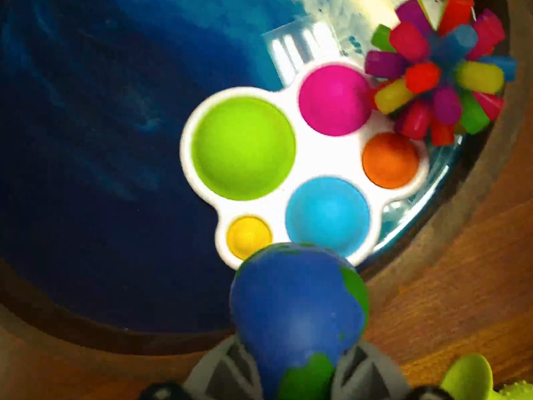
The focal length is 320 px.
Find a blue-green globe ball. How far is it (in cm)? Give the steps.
Position in the image: (297, 318)
Edges: (255, 361), (364, 326)
Size in pixels = √((364 - 255)² + (361 - 326)²) = 114 px
True size ≈ 3.7 cm
Depth = focal length × true size / size in pixels = 320 × 3.7 / 114 = 10.4 cm
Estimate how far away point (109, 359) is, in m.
0.16
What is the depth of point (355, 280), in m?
0.11
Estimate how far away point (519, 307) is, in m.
0.21
